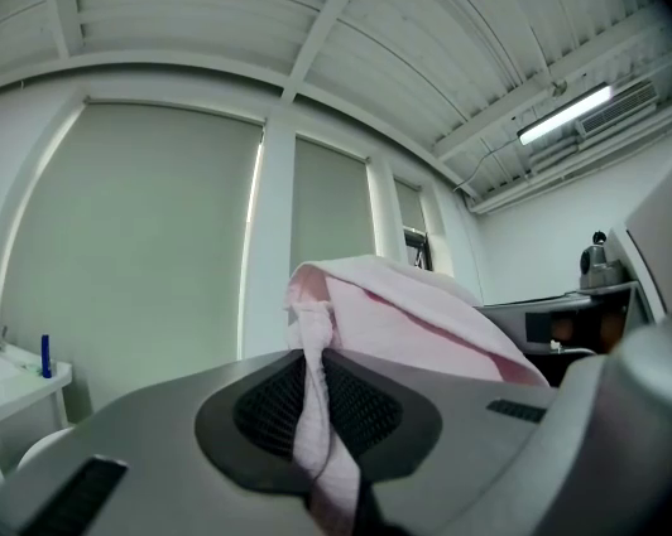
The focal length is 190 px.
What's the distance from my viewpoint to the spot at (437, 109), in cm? roughly 140.3 centimetres
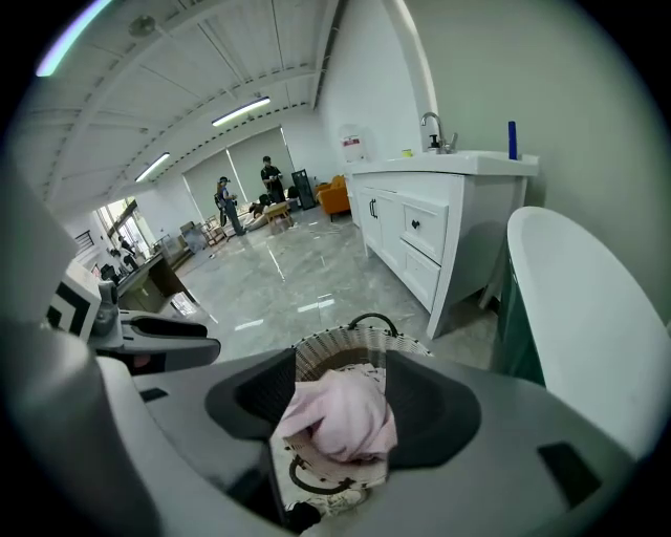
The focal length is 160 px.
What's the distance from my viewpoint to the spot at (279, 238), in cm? roughly 263.8 centimetres
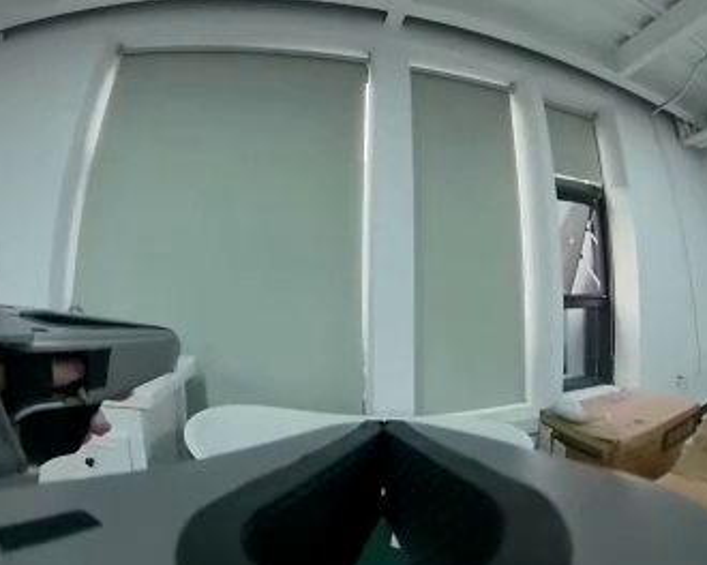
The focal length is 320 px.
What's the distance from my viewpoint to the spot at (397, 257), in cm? roughly 155.4 centimetres
